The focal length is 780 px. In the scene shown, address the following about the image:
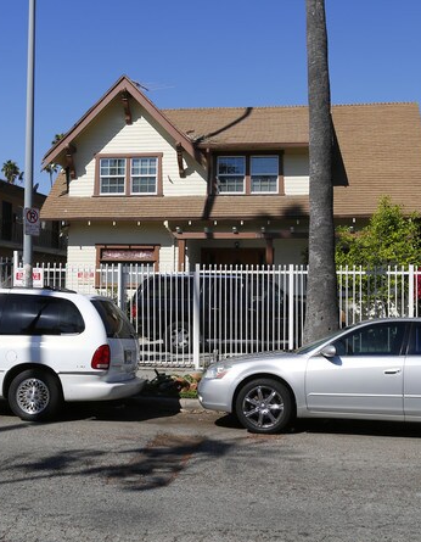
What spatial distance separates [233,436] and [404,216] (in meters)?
13.9

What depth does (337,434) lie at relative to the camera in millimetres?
9367

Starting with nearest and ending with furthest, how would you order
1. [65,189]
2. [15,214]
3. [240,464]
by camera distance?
[240,464], [65,189], [15,214]

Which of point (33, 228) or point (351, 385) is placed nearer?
point (351, 385)

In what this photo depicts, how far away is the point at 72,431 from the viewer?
30.3 feet

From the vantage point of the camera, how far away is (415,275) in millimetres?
13709

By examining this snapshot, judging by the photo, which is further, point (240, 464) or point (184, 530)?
point (240, 464)

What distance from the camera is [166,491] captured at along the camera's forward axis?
21.1 ft

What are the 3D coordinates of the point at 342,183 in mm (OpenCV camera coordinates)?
(4095, -2720, 23882)

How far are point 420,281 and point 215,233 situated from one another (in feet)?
31.5

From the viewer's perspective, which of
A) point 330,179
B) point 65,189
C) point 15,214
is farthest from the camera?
point 15,214

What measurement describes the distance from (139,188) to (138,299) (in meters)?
9.64

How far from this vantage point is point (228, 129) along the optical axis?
24.5m

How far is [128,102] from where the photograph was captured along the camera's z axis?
944 inches

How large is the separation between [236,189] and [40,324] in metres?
14.7

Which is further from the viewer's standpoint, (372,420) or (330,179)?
(330,179)

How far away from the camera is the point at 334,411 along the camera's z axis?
8969mm

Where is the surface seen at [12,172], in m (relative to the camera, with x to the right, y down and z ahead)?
(-18.68, -9.33, 73.33)

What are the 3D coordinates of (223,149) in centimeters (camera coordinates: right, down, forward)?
(39, -371, 2350)

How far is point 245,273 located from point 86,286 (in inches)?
133

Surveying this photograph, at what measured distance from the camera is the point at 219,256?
24334mm

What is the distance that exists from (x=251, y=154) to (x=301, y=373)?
1547 cm

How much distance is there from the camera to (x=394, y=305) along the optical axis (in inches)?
553
